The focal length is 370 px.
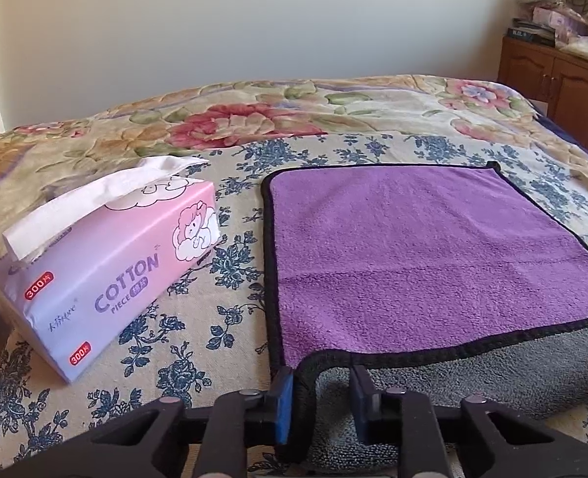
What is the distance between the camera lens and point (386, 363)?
0.167m

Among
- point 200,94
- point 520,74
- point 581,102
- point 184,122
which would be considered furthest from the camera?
point 520,74

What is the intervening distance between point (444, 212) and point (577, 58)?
1434mm

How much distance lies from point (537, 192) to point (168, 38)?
151.4 centimetres

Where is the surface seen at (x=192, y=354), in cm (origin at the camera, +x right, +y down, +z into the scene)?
(-5.8, 6.4, 19.3)

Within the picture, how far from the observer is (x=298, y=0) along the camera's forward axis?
132.9 centimetres

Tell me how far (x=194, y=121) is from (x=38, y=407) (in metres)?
0.593

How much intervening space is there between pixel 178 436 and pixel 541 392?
0.169 m

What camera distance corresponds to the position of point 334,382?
141 millimetres

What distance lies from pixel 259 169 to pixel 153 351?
0.856ft

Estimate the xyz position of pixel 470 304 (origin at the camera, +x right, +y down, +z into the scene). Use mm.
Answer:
(114, 40, 213)

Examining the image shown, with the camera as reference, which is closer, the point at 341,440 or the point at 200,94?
the point at 341,440

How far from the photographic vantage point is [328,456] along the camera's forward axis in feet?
0.397

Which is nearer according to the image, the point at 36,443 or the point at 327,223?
the point at 36,443

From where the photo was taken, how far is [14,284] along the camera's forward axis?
15.9 centimetres

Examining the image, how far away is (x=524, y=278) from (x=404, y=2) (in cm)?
163.1

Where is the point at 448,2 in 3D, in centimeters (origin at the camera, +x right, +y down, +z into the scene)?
(69.0, -117.2, 136.1)

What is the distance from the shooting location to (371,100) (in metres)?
0.743

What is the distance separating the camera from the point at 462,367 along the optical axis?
0.164 m

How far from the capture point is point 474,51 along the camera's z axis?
151.2 centimetres

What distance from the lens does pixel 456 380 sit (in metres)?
0.156

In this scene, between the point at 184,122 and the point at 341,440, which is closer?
the point at 341,440

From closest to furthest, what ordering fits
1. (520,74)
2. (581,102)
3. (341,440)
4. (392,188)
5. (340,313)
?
(341,440) → (340,313) → (392,188) → (581,102) → (520,74)
